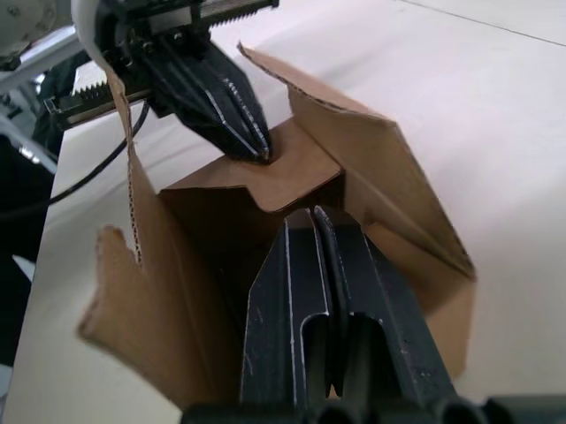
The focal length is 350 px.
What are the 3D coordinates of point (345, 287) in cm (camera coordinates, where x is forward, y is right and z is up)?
(6.2, 1.2, -1.5)

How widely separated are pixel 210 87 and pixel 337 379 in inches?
4.33

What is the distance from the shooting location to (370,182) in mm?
102

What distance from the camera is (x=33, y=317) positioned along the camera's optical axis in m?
0.206

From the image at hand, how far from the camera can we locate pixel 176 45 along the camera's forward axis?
0.148 meters

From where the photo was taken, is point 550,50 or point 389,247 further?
point 550,50

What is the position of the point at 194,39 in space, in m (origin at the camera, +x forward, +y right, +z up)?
(0.150, -0.037, 0.073)

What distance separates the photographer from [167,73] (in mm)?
142

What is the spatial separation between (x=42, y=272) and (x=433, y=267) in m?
0.249

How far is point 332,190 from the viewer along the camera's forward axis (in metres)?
0.125

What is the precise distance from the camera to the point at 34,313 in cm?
20.8

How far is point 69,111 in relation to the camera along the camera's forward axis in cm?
14.8

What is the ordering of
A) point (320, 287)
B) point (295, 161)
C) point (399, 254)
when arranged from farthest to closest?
1. point (295, 161)
2. point (399, 254)
3. point (320, 287)

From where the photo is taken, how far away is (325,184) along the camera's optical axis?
4.86 inches

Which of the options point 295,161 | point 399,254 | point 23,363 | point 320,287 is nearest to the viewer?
point 320,287

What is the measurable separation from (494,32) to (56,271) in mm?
351

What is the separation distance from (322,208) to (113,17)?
0.123 m

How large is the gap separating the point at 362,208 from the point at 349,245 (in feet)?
0.154

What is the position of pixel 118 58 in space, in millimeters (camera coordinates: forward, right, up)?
(153, -71, 66)

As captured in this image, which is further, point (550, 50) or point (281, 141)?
point (550, 50)

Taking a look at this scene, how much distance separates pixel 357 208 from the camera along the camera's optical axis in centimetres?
11.9

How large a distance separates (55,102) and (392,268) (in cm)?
15.4

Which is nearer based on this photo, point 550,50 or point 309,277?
point 309,277
